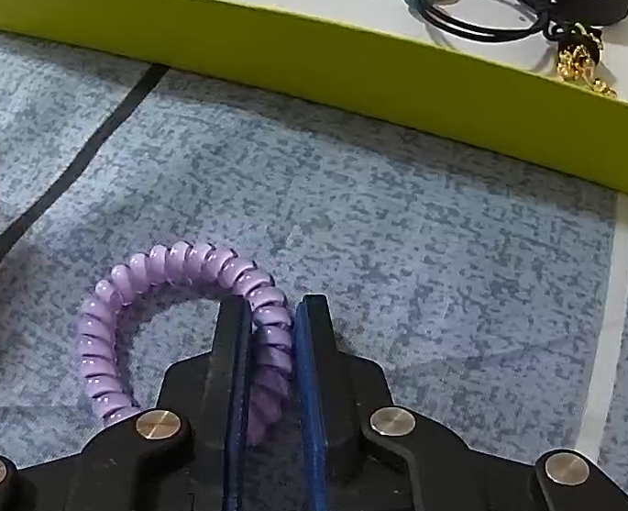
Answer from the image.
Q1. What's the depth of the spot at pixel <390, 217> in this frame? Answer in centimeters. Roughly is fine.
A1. 15

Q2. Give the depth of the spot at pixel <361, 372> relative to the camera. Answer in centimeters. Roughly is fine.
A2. 10

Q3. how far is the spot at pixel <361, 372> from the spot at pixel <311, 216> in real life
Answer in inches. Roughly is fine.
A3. 2

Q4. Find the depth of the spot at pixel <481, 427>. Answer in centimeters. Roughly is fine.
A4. 12

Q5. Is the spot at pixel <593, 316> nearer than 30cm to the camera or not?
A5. Yes

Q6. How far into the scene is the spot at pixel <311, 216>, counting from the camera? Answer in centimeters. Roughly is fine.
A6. 15

